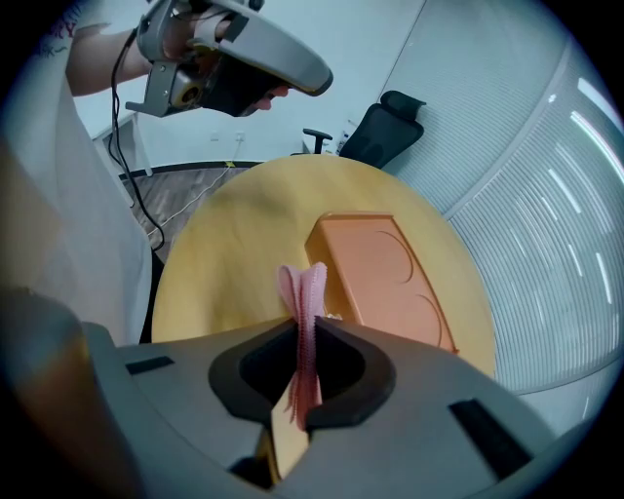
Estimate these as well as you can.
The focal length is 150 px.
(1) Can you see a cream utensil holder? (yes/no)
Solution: no
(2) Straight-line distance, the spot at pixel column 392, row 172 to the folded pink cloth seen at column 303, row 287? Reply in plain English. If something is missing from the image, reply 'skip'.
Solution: It comes to 1.303 metres.
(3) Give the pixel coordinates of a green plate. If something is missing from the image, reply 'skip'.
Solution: skip
